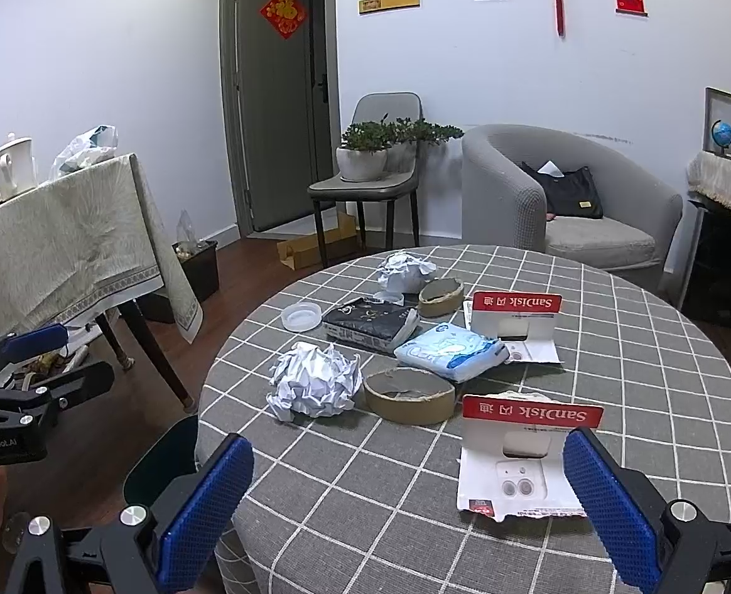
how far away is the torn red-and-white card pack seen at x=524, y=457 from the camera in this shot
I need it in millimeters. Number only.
197
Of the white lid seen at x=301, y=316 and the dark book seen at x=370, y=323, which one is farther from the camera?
white lid
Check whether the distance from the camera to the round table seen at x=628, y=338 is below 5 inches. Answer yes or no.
No
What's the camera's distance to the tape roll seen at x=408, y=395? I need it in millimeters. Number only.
243
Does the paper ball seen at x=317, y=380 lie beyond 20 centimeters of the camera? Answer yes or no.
Yes
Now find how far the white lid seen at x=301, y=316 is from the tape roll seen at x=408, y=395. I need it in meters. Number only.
0.179
